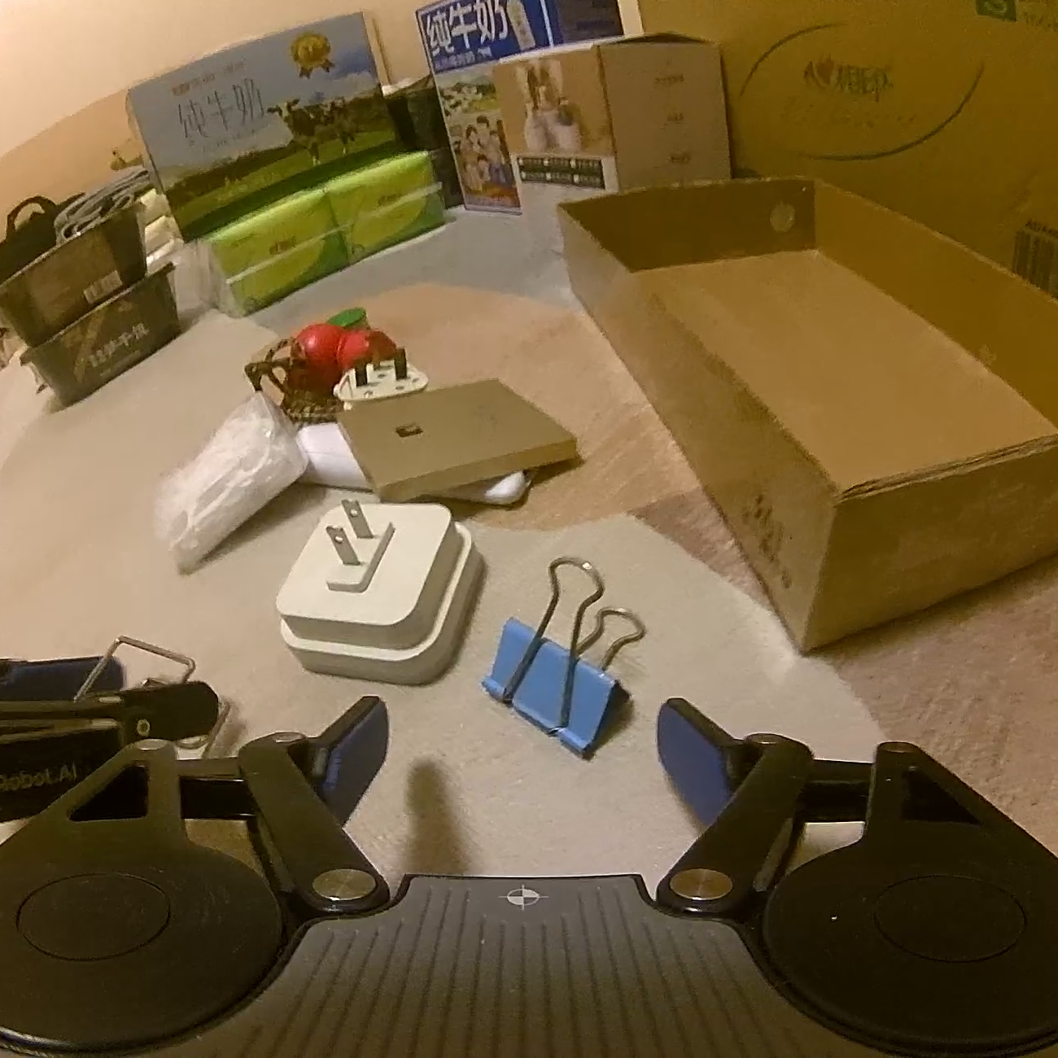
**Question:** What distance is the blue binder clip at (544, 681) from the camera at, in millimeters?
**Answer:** 179 mm

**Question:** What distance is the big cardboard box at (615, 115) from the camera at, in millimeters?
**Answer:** 335 mm

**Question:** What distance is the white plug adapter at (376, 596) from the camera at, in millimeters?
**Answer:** 195 mm

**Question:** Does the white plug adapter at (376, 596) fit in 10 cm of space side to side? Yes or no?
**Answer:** yes

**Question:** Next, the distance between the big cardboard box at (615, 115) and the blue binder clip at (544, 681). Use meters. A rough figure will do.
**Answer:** 0.38 m

